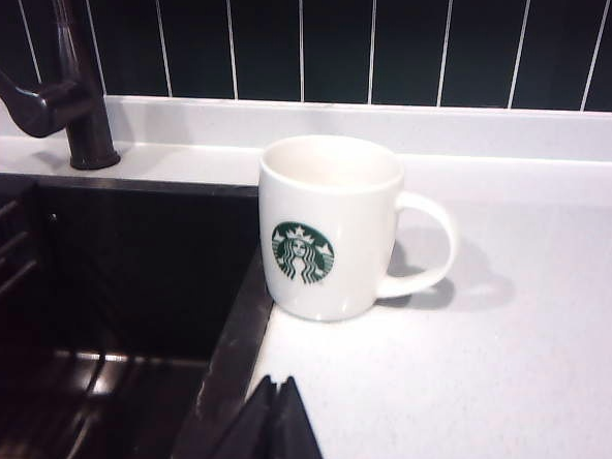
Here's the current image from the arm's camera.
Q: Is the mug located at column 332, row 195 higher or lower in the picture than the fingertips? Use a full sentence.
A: In the picture, the mug located at column 332, row 195 appears higher than the fingertips.
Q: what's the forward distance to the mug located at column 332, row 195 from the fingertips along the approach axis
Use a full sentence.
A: The fingertips would come level with the mug located at column 332, row 195 after a forward move of 15.2 centimeters.
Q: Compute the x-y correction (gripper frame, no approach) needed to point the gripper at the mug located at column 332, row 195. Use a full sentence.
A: The sideways and vertical offset from the gripper's axis to the mug located at column 332, row 195 is 0.8 centimeters right and 3.9 centimeters down.
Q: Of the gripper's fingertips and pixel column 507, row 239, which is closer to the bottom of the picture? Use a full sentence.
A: The gripper's fingertips are closer to the bottom edge than pixel column 507, row 239.
